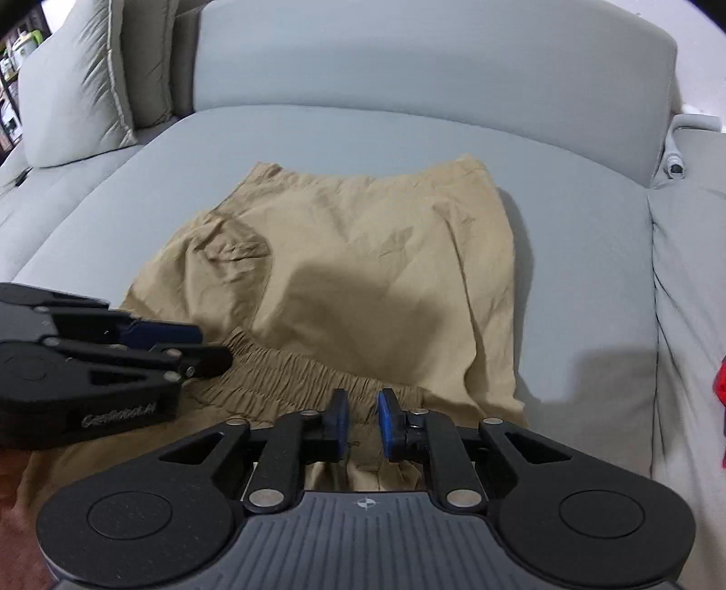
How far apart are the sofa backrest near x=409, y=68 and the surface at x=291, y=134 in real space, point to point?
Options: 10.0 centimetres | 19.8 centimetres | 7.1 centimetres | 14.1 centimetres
19.8 centimetres
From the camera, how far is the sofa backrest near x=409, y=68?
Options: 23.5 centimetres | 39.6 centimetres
39.6 centimetres
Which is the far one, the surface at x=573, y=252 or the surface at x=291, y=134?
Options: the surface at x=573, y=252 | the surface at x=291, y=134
the surface at x=291, y=134
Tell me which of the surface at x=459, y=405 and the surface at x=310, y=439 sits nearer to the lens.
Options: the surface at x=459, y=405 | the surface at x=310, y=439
the surface at x=310, y=439
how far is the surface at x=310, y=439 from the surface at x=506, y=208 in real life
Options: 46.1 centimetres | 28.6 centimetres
28.6 centimetres
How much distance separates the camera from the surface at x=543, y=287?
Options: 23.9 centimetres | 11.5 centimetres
23.9 centimetres
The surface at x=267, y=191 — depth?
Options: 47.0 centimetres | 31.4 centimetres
31.4 centimetres
